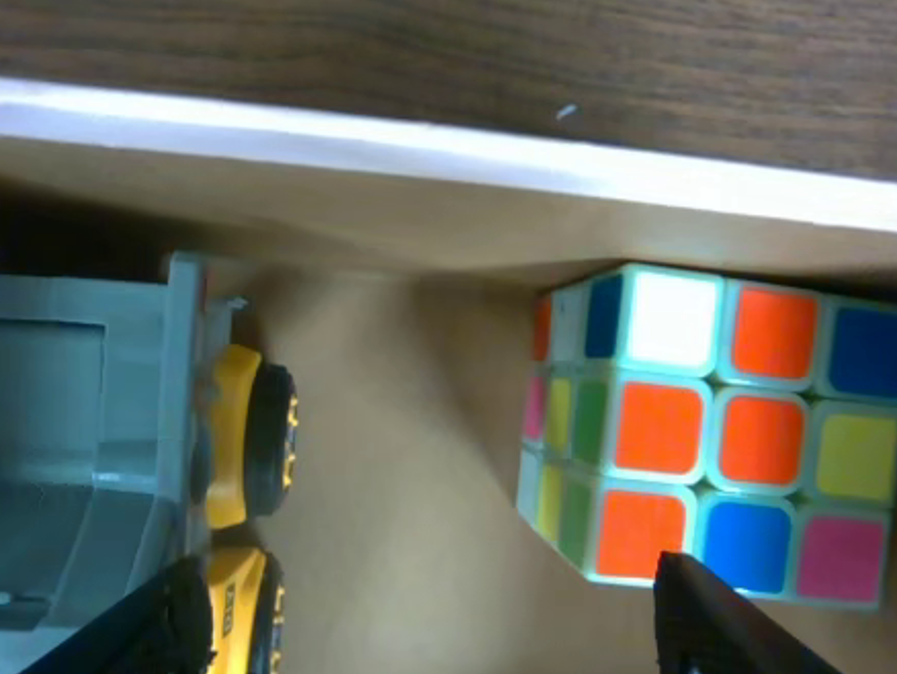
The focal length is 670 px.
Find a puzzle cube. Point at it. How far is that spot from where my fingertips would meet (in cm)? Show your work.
Where the fingertips would meet: at (412, 594), depth ≈ 9.5 cm
Puzzle cube: at (840, 558), depth ≈ 11.9 cm
Ahead = object depth - fingertip depth = 11.9 - 9.5 = 2.4 cm
Right of the fingertips ≈ 7.7 cm
Down from the fingertips ≈ 0.3 cm
Distance = sqrt(ahead^2 + right^2 + down^2) = sqrt(2.4^2 + 7.7^2 + 0.3^2) = 8.1 cm
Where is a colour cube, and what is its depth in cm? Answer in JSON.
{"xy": [717, 400], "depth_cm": 11.7}
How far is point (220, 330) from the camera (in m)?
0.124
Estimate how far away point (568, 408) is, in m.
0.137
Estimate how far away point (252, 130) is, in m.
0.070
